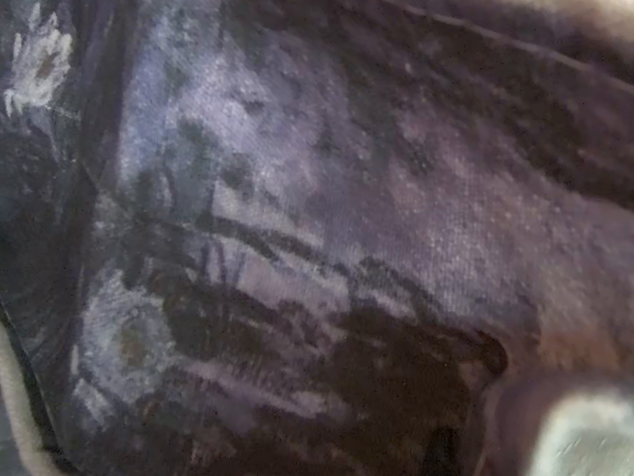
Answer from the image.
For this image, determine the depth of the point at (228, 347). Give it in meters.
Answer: approx. 0.14 m
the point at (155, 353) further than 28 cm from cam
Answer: no
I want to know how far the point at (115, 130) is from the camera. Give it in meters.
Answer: approx. 0.14 m
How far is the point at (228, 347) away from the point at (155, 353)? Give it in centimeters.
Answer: approx. 3 cm
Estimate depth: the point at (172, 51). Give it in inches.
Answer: approx. 5 in
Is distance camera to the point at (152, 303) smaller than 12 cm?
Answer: no
